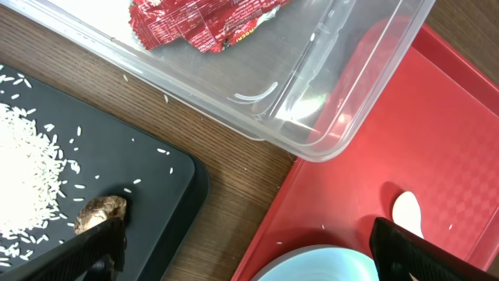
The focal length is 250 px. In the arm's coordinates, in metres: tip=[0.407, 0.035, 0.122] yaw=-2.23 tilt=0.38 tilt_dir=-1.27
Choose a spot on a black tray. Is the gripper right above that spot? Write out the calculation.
Black tray: pixel (167, 198)
Going straight down, the gripper lands at: (214, 158)
Gap right in the image ~ -0.042 m
Gap up in the image ~ -0.034 m
Image right, in the arm's axes = (cos(yaw), sin(yaw)) = (cos(-2.23), sin(-2.23)) = (-0.612, -0.790)
Image up, in the arm's axes = (-sin(yaw), cos(yaw)) = (0.790, -0.612)
Move = gap right * image right + gap up * image up = -0.042 * (-0.612, -0.790) + (-0.034) * (0.790, -0.612) = (-0.001, 0.054) m
New position = tip + move = (0.407, 0.035) + (-0.001, 0.054) = (0.406, 0.089) m
Length of the move = sqrt((-0.001)**2 + 0.054**2) = 0.054 m
Lined up (within 0.02 m)? 0.054 >= 0.02, so no
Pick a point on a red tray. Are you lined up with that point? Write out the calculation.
Red tray: pixel (422, 149)
Going straight down, the gripper lands at: (214, 158)
Gap right in the image ~ 0.221 m
Gap up in the image ~ 0.002 m
Image right, in the arm's axes = (cos(yaw), sin(yaw)) = (cos(-2.23), sin(-2.23)) = (-0.612, -0.790)
Image up, in the arm's axes = (-sin(yaw), cos(yaw)) = (0.790, -0.612)
Move = gap right * image right + gap up * image up = 0.221 * (-0.612, -0.790) + 0.002 * (0.790, -0.612) = (-0.134, -0.176) m
New position = tip + move = (0.407, 0.035) + (-0.134, -0.176) = (0.273, -0.141) m
Length of the move = sqrt((-0.134)**2 + (-0.176)**2) = 0.221 m
Lined up (within 0.02 m)? 0.221 >= 0.02, so no
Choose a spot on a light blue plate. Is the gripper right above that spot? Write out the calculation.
Light blue plate: pixel (321, 262)
Going straight down, the gripper lands at: (214, 158)
Gap right in the image ~ 0.108 m
Gap up in the image ~ -0.114 m
Image right, in the arm's axes = (cos(yaw), sin(yaw)) = (cos(-2.23), sin(-2.23)) = (-0.612, -0.790)
Image up, in the arm's axes = (-sin(yaw), cos(yaw)) = (0.790, -0.612)
Move = gap right * image right + gap up * image up = 0.108 * (-0.612, -0.790) + (-0.114) * (0.790, -0.612) = (-0.156, -0.016) m
New position = tip + move = (0.407, 0.035) + (-0.156, -0.016) = (0.251, 0.019) m
Length of the move = sqrt((-0.156)**2 + (-0.016)**2) = 0.157 m
Lined up (within 0.02 m)? 0.157 >= 0.02, so no
